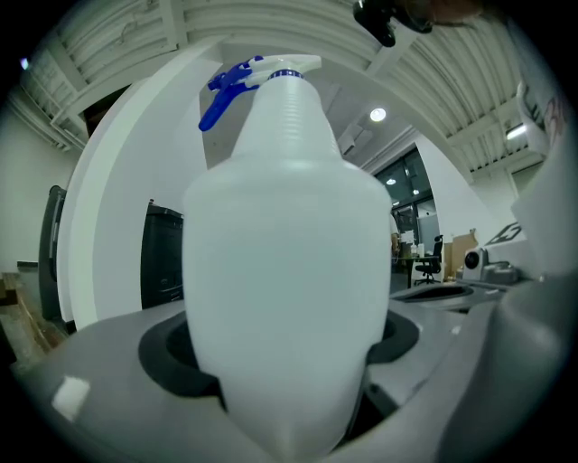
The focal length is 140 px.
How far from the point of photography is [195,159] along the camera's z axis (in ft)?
6.734

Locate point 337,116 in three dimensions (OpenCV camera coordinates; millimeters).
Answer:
(1733, -4089, 3857)

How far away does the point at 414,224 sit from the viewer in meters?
3.724

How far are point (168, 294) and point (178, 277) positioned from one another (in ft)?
0.529

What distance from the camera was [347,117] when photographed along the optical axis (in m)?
3.843

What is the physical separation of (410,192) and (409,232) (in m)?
1.502

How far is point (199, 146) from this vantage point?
211.8 cm

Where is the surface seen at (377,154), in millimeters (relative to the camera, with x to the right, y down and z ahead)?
(3540, -3045, 4420)

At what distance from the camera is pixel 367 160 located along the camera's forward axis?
5026mm

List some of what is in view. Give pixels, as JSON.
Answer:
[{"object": "bottle", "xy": [289, 263]}]

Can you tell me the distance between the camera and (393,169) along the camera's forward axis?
4.620 m

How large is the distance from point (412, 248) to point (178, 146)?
3.547m

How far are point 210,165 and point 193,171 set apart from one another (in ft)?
17.318

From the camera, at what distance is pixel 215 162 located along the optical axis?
19.684 ft

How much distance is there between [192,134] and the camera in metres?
1.746
